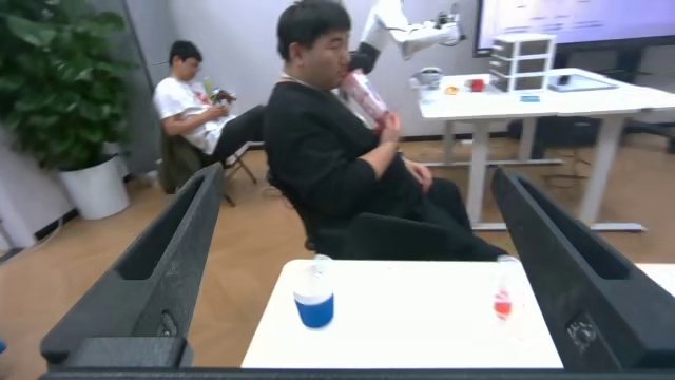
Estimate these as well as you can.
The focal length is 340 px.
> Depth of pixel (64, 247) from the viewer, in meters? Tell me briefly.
The camera sees pixel (64, 247) at a depth of 2.218 m.
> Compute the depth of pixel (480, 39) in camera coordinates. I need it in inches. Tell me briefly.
Along the camera's viewing axis, pixel (480, 39) is 105.5 in out.
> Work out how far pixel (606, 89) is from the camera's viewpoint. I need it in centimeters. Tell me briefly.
Pixel (606, 89) is at a depth of 183.5 cm.
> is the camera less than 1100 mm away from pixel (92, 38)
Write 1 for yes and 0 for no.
0
